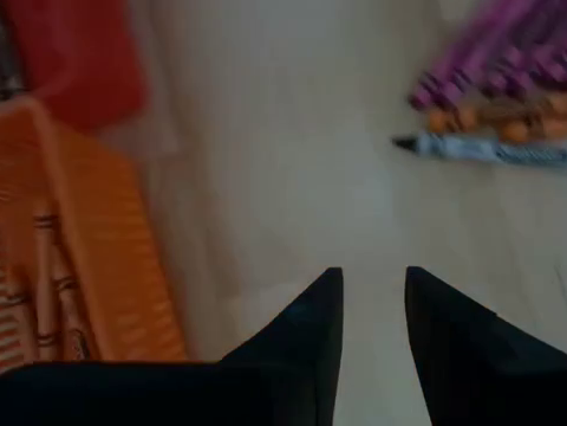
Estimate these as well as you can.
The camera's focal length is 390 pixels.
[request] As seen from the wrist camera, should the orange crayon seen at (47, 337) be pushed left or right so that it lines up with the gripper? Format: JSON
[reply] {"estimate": "right"}
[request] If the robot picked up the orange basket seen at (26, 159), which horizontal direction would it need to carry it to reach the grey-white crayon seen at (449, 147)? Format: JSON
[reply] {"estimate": "right"}
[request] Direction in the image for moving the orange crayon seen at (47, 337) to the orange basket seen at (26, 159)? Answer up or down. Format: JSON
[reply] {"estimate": "up"}
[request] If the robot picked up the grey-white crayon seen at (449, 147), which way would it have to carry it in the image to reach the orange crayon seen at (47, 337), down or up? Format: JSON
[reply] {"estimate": "down"}
